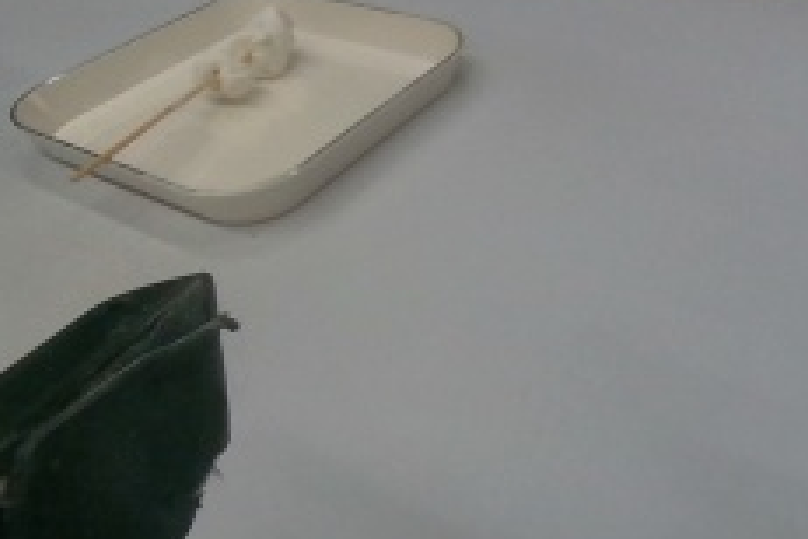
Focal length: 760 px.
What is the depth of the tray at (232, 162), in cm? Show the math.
Physical size ≈ 15.7 cm
Edge pixels: (99, 178), (427, 21)
Apparent size = √((427 − 99)² + (178 − 21)²) = 364 px
Distance = focal length × physical size / apparent size = 760 × 15.7 / 364 = 32.8 cm
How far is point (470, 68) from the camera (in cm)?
35.4
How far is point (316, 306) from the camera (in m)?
0.237
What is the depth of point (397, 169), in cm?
29.3
